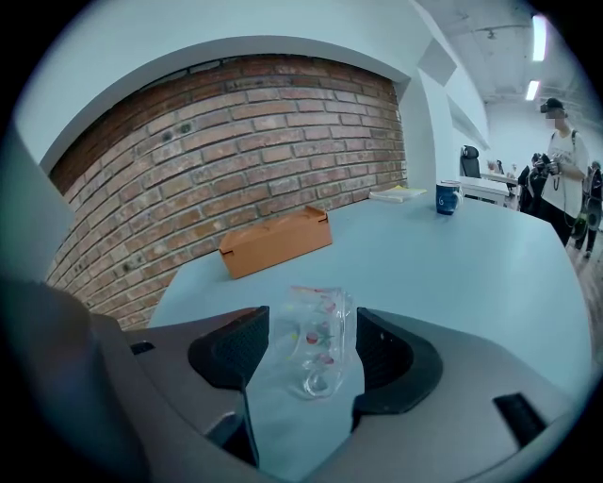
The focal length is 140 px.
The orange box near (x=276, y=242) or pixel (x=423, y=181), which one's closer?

The orange box near (x=276, y=242).

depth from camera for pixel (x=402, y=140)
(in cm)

65.8 cm.

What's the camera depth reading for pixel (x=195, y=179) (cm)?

37.8 cm.

